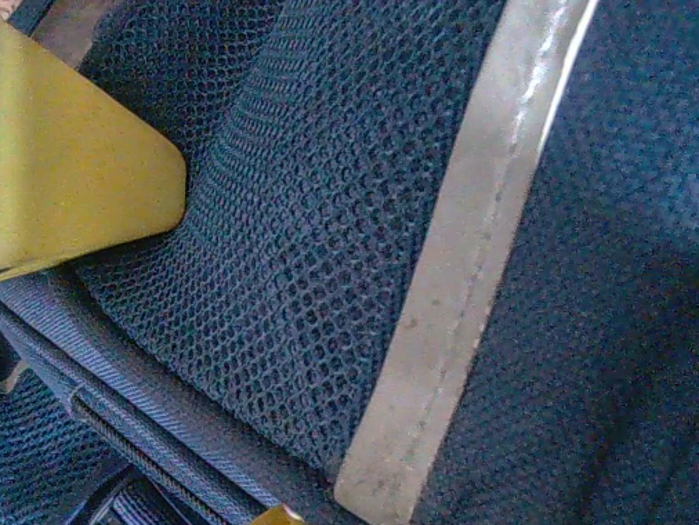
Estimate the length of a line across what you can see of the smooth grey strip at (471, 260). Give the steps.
Real span ≈ 1.1 cm
Edges: (424, 244), (504, 272)
Apparent span = √((504 - 424)² + (272 - 244)²) = 85 px
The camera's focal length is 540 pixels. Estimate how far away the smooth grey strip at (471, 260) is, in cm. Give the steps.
Distance from the camera = focal length · real span / apparent span = 540 · 1.1 / 85 = 7.0 cm
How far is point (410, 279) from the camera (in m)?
0.070
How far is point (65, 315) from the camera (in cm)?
10.3
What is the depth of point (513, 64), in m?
0.064
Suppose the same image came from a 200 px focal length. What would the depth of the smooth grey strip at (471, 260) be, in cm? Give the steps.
Distance from the camera = focal length · real span / apparent span = 200 · 1.1 / 85 = 2.6 cm
